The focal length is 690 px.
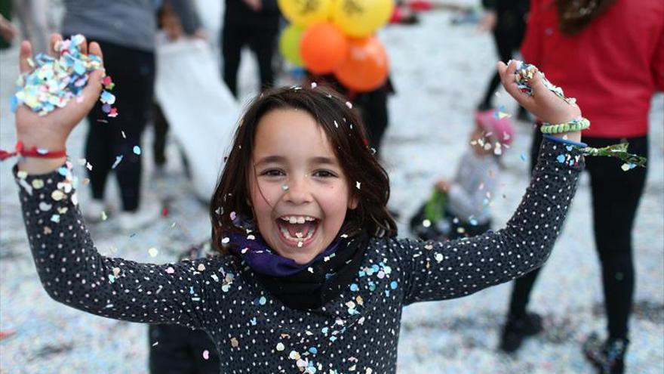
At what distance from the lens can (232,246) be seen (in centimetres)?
113

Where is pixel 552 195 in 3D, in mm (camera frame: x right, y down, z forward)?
(358, 13, 1114)

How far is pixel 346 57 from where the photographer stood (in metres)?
3.17

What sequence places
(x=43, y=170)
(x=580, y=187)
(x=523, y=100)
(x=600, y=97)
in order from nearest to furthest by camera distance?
(x=43, y=170) < (x=523, y=100) < (x=600, y=97) < (x=580, y=187)

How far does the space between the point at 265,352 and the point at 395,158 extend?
9.96 ft

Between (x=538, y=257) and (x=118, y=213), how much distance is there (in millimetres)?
2457

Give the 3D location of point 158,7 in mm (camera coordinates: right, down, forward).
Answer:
(-848, -875, 3361)

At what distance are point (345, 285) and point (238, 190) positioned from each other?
0.25 metres

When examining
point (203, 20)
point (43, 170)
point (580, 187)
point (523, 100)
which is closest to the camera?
point (43, 170)

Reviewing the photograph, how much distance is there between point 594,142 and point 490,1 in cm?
259

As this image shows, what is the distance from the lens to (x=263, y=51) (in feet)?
12.9

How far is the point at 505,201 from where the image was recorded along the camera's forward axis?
11.4 feet

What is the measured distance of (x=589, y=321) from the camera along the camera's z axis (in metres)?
2.49

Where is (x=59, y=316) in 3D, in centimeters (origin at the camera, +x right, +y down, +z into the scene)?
(-94, 45, 238)

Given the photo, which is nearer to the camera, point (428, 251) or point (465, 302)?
point (428, 251)

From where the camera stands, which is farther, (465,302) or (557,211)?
(465,302)

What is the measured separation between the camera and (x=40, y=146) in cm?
84

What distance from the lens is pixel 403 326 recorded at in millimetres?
2416

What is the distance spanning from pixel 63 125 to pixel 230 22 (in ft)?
10.1

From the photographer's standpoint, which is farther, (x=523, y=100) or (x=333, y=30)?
(x=333, y=30)

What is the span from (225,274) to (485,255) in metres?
0.44

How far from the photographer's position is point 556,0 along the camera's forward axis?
195cm

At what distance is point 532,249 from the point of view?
3.76 ft
